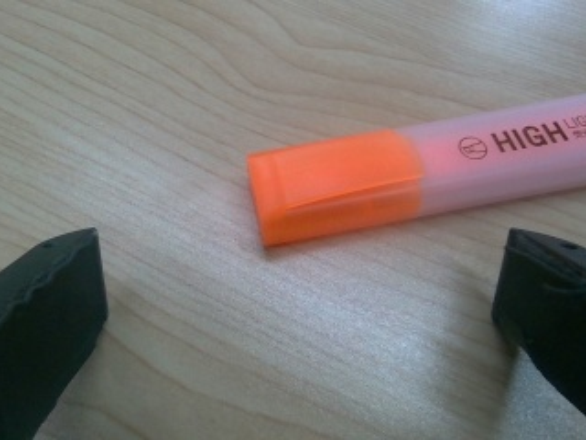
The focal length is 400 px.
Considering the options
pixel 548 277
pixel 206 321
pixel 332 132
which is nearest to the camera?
pixel 548 277

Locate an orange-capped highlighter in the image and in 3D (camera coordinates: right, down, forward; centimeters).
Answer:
(425, 173), at (3.2, -1.1, 10.0)

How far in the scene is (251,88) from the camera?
127mm

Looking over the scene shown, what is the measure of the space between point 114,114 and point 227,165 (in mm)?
41

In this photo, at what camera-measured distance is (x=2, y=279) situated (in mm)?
61

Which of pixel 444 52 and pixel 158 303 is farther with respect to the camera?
pixel 444 52

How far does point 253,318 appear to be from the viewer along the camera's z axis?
9.5cm

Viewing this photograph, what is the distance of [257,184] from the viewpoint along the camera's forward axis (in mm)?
98

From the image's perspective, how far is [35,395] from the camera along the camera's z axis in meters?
0.06

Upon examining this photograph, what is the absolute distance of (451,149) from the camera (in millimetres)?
103

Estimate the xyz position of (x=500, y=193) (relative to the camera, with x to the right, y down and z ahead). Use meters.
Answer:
(0.053, -0.007, 0.107)

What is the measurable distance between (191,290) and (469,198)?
0.07 m

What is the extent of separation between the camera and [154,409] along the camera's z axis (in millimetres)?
85

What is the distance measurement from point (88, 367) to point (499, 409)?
92 mm

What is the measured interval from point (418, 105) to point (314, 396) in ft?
0.30

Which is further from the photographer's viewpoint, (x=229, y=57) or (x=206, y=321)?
(x=229, y=57)

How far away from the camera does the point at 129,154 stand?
0.372ft

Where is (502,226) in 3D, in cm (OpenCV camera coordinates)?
(5.6, 0.2, 11.0)
